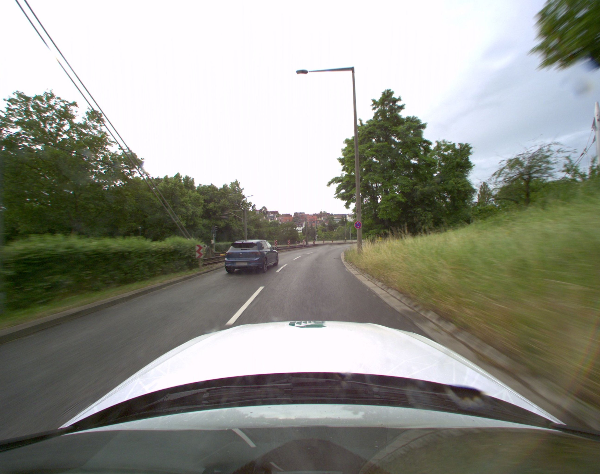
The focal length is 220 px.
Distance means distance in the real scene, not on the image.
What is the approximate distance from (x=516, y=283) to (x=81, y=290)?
32.4ft

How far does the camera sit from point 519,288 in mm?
3240

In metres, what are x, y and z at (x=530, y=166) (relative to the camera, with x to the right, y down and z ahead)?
(12.13, -3.65, 12.03)

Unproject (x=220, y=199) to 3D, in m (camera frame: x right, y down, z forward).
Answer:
(-17.22, -7.25, 46.06)

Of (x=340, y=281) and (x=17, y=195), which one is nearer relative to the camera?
(x=340, y=281)

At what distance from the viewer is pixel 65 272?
573 cm

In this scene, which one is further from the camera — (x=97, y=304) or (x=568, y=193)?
(x=568, y=193)

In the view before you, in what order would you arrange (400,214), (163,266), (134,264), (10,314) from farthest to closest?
1. (400,214)
2. (163,266)
3. (134,264)
4. (10,314)

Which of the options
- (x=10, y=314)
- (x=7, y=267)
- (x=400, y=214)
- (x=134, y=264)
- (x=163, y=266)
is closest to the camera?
(x=10, y=314)

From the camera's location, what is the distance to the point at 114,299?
17.5 feet

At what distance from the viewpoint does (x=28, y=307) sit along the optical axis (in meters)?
5.00

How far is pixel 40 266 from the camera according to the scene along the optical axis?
202 inches

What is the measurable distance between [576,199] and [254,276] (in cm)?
1429

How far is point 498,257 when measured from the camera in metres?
4.46

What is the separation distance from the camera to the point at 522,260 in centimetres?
388

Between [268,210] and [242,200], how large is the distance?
2686cm

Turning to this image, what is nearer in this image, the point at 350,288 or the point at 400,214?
the point at 350,288

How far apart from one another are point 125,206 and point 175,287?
26.0 metres

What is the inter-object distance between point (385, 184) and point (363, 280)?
17636 mm

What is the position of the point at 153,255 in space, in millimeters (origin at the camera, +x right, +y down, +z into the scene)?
(-5827, 752, 8691)

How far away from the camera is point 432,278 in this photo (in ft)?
13.5

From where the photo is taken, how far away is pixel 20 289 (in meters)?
4.90

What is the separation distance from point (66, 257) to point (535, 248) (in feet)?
35.0
